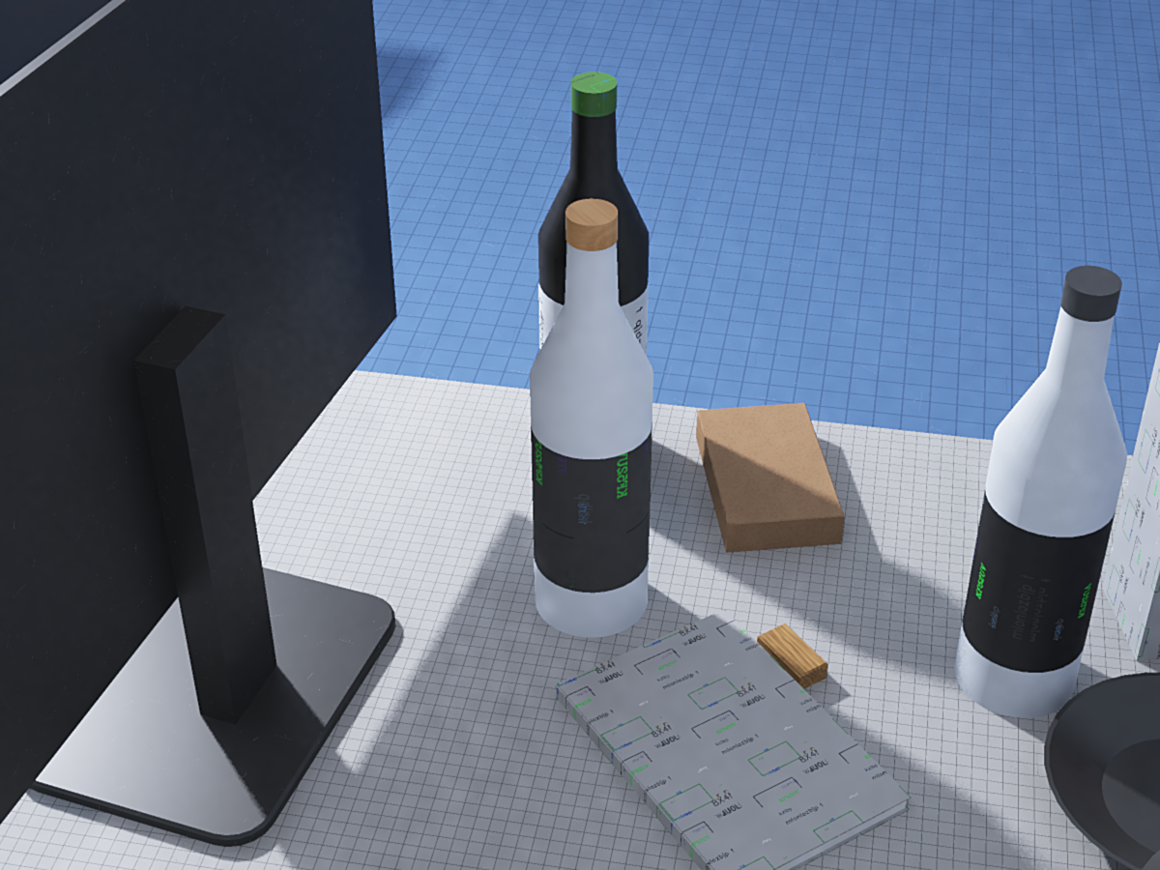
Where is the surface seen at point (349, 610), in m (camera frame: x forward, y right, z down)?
(1.208, -0.153, 0.116)

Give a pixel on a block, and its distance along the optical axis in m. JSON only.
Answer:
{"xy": [794, 655], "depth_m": 1.167}

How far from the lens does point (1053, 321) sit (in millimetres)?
2844

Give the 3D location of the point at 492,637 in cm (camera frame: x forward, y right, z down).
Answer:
(120.2, -5.8, 13.3)

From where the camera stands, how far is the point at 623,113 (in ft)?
11.12

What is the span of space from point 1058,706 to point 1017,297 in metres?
1.84

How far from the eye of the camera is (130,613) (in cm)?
102.7

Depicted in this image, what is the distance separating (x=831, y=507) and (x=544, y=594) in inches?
8.45

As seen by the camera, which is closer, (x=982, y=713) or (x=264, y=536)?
(x=982, y=713)

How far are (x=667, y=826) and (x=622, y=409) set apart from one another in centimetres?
24.8

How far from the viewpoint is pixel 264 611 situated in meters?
1.13

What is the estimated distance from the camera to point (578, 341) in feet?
3.54

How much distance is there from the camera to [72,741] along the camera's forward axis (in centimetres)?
111.7

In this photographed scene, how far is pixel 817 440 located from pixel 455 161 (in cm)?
202.2

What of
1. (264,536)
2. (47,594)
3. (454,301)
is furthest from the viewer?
(454,301)

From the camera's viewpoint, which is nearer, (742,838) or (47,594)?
(47,594)

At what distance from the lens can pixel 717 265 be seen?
9.760ft

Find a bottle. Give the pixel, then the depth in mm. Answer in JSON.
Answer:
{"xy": [591, 444], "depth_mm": 1103}

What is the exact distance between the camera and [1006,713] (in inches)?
45.04
